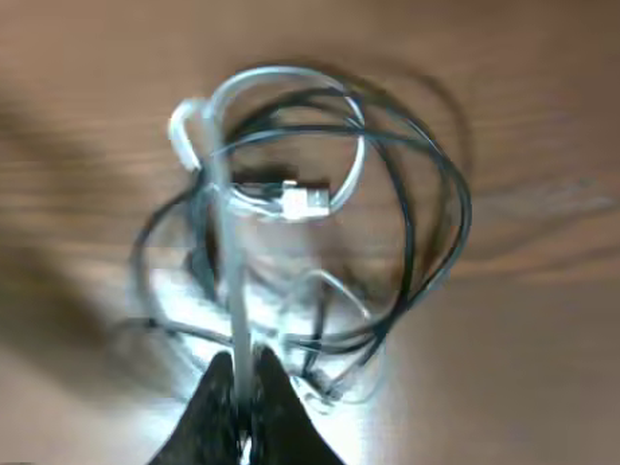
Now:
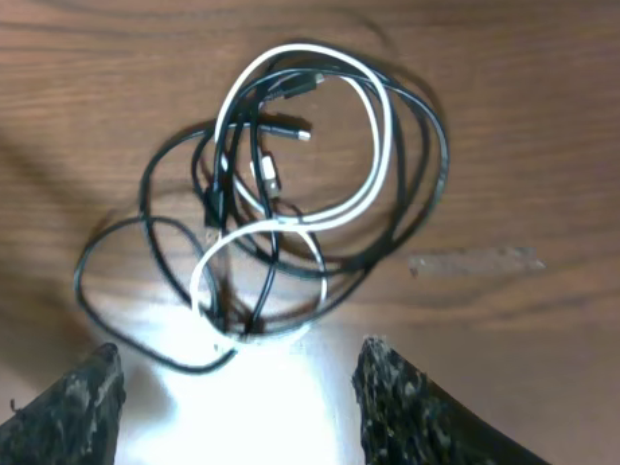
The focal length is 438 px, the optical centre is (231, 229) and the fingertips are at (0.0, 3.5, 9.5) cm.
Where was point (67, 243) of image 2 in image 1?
[49, 206]
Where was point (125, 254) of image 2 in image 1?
[117, 215]
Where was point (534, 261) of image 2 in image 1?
[595, 197]
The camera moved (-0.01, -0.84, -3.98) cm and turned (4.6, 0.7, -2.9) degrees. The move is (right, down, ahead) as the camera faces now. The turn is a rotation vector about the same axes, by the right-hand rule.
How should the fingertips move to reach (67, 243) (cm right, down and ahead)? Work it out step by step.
Match in image 1: (49, 206)
Lens distortion: small
With the camera's turn undone = (49, 206) rotated by (-4.6, -0.7, 2.9) degrees = (44, 232)
Shift in x = 44 - 67 = -23 px
Pixels from centre = 44 - 231 = -187 px
Depth = (focal length * move right - pixels from centre * move ahead) / shift = (438 * (-0.01) - (-187) * (-3.98)) / (-23) = (-4.38 - 744.26) / (-23) = -748.64 / (-23) = 32.5 cm
Right of the camera = (x - centre x) * depth / focal length = (67 - 231) * 32.5 / 438 = -12.2 cm
Down from the camera = (y - centre y) * depth / focal length = (243 - 229) * 32.5 / 438 = 1.0 cm
Offset = (right, down, depth) - fingertips = (-12.2, 1.0, 32.5) - (0.0, 3.5, 9.5) = (-12.2, -2.5, 23.0) cm
Would the fingertips close on that exact spot? no
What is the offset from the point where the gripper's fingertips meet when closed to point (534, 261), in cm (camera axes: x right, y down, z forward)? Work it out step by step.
Match in image 1: (595, 197)
Lens distortion: small
With the camera's turn undone = (595, 197) rotated by (-4.6, -0.7, 2.9) degrees = (586, 250)
Shift in x = 586 - 534 = 52 px
Pixels from centre = 586 - 231 = 355 px
Depth = (focal length * move right - pixels from centre * move ahead) / shift = (438 * (-0.01) - 355 * (-3.98)) / 52 = (-4.38 - (-1412.9)) / 52 = 1408.52 / 52 = 27.1 cm
Right of the camera ~ 19.0 cm
Down from the camera ~ 2.0 cm
Offset = (right, down, depth) - fingertips = (19.0, 2.0, 27.1) - (0.0, 3.5, 9.5) = (19.0, -1.5, 17.6) cm
Would the fingertips close on that exact spot? no
